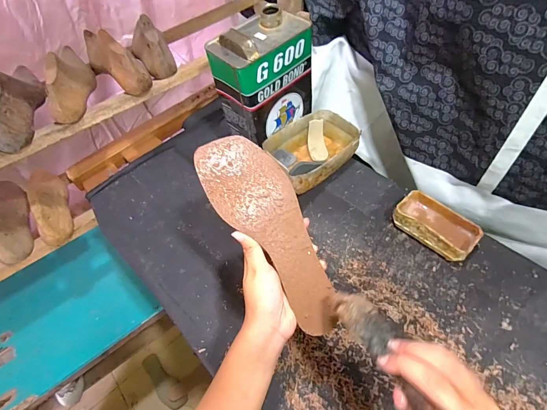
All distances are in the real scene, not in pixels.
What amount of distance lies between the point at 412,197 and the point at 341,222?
13.2 cm

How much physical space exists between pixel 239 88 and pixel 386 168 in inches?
20.71

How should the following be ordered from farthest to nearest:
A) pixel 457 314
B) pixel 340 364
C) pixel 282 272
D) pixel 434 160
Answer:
1. pixel 434 160
2. pixel 457 314
3. pixel 340 364
4. pixel 282 272

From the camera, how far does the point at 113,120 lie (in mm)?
1069

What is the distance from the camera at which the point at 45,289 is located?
32.34 inches

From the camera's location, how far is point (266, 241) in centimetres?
34.0

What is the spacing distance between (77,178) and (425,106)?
2.517 feet

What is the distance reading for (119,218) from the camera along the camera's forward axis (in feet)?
2.047

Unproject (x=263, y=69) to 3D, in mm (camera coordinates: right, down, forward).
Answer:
(-16, -221, 511)

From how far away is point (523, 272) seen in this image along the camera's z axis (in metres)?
0.493

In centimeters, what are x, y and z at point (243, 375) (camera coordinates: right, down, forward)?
(-3.0, 17.1, 31.6)

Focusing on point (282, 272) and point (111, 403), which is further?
point (111, 403)

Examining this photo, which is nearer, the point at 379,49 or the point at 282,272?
the point at 282,272

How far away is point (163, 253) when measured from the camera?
563 mm

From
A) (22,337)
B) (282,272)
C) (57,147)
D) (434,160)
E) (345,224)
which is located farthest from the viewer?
(57,147)

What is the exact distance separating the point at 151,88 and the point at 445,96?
561 mm

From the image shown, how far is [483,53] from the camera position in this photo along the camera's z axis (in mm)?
507

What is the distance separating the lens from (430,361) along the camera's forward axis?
0.231 metres

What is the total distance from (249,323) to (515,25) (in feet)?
1.816

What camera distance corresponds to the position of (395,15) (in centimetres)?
62.4

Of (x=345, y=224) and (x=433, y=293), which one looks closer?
(x=433, y=293)

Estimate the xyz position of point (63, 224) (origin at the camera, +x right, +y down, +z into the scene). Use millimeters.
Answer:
(-415, 38, 621)

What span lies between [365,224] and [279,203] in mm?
284
